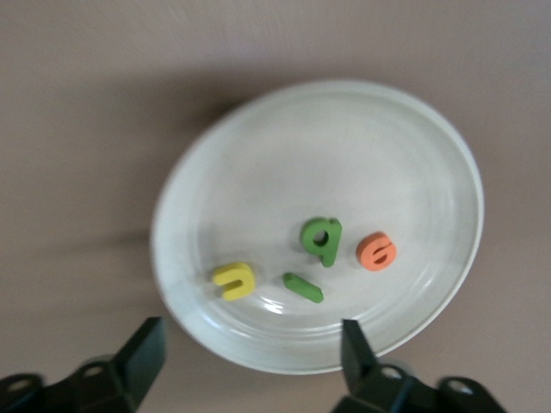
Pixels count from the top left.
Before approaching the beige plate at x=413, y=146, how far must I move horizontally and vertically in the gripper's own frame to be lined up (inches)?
3.6 inches right and 3.6 inches up
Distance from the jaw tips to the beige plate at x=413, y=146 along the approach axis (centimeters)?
4.3 centimeters
